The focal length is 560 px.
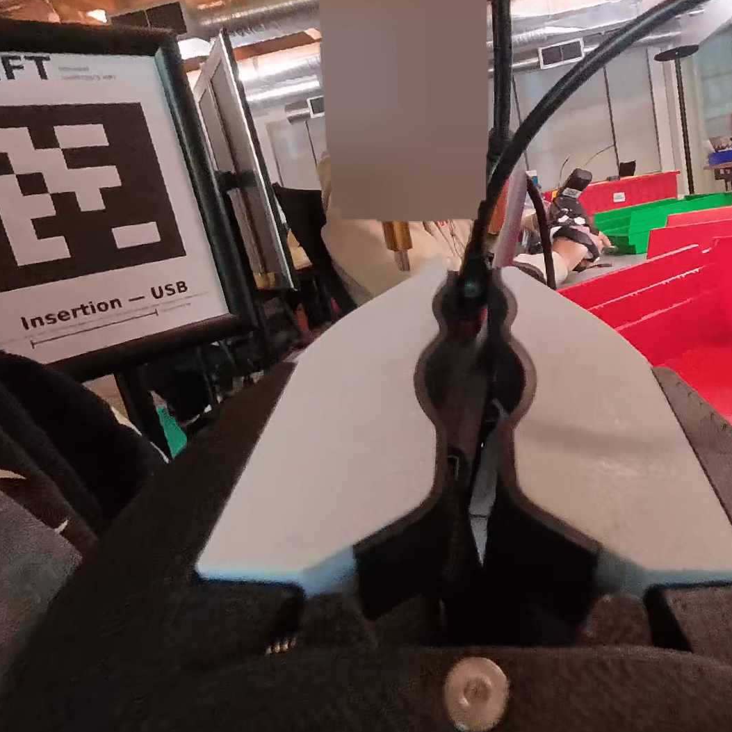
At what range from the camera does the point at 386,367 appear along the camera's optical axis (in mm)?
96

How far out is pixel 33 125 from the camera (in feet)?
1.735

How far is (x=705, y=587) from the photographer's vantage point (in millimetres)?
59

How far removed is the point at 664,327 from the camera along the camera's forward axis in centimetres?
49.5

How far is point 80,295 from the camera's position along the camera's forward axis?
562mm

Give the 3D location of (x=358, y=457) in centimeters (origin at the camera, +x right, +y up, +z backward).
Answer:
(0.0, -1.2, -8.1)

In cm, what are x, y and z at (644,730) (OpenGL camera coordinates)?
(2.4, -3.1, -4.7)

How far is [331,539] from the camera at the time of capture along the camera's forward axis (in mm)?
72

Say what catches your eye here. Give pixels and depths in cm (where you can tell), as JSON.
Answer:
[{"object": "framed marker sign", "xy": [61, 197], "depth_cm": 54.6}, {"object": "thin black cable", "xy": [501, 5]}]

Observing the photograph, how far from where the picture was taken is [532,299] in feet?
0.351

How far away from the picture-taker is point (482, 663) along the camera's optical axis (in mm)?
55
